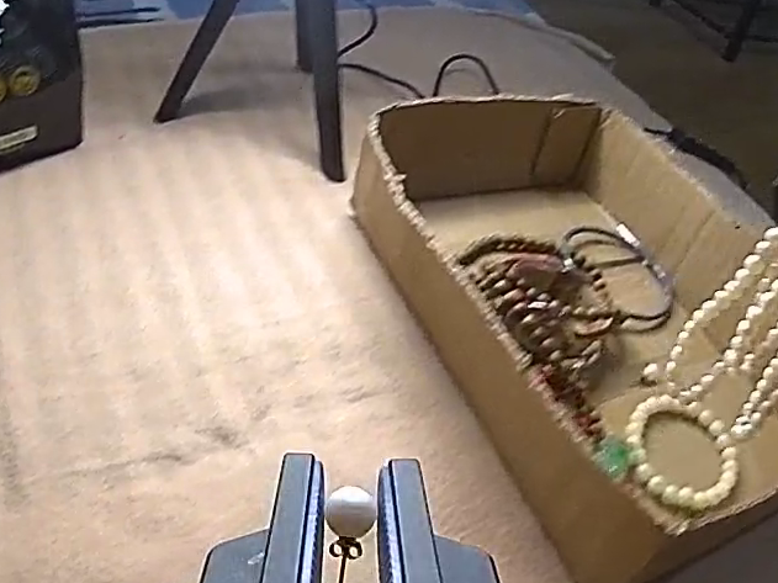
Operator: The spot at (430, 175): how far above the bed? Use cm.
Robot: 2
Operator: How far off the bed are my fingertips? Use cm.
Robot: 14
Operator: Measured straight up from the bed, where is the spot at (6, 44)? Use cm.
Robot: 7
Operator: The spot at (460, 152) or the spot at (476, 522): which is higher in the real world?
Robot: spot at (460, 152)
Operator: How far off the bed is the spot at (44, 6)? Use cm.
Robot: 9
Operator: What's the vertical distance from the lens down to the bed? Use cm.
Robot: 25
